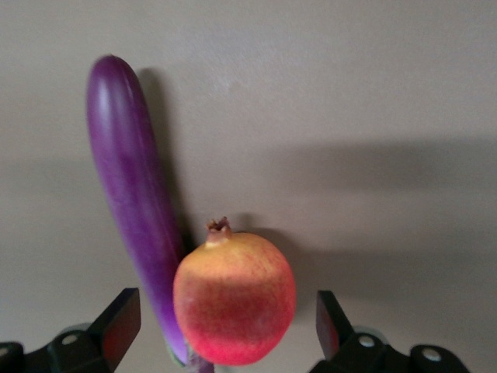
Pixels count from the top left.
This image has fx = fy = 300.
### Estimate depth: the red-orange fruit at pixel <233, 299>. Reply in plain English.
15.8 cm, roughly.

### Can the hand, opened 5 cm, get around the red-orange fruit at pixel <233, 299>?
no

